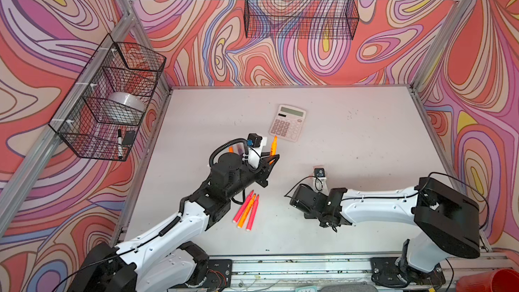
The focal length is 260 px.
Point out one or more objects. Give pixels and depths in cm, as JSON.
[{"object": "aluminium base rail", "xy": [269, 284], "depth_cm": 73.5}, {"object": "orange pen in bundle", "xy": [250, 203], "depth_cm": 86.9}, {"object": "silver tape roll", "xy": [121, 108], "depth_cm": 70.9}, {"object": "red bucket", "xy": [473, 291], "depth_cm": 71.3}]
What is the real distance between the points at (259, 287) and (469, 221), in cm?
56.0
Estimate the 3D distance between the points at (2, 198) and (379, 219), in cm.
75.6
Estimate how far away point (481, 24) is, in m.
0.880
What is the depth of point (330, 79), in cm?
126.2
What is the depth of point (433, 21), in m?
1.044
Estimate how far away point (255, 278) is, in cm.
73.9
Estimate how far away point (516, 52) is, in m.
0.745
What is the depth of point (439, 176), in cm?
49.1
